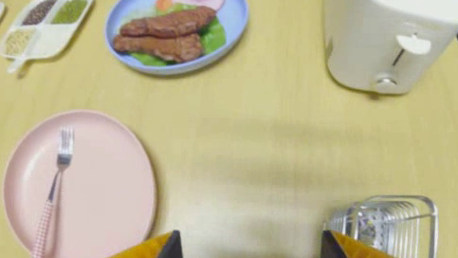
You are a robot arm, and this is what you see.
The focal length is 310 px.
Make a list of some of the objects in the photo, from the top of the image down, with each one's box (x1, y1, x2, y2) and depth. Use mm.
1. brown cooked meat: [120, 7, 215, 38], 378 mm
2. brown cooked meat: [113, 32, 204, 63], 365 mm

